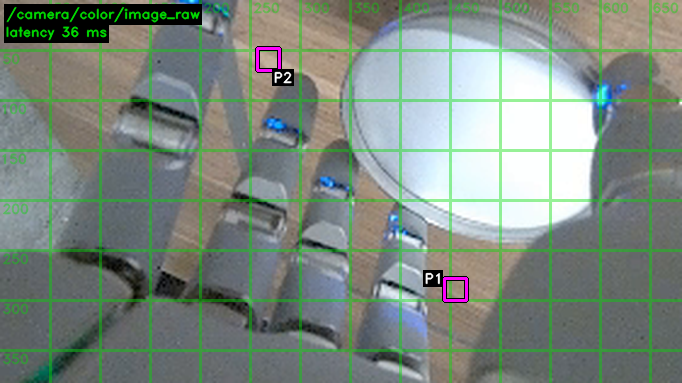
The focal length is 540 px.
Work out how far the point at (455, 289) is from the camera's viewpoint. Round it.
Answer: 49 centimeters
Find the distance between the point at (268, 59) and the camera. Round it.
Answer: 35 centimeters
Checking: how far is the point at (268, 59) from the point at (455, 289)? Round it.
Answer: 27 centimeters
